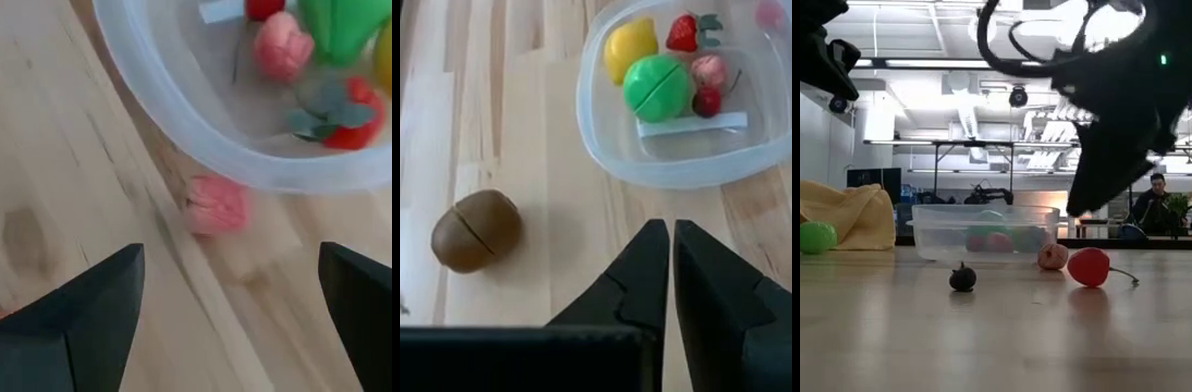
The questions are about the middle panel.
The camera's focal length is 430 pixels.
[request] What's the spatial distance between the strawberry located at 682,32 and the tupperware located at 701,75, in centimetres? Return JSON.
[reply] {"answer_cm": 4}
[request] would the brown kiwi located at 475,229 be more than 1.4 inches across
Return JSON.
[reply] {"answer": true}
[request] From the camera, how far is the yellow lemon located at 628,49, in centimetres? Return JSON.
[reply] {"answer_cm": 34}
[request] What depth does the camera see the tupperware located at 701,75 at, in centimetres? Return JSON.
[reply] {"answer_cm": 32}
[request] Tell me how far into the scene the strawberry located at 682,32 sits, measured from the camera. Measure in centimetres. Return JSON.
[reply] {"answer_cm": 34}
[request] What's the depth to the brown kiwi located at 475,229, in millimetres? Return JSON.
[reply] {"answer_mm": 299}
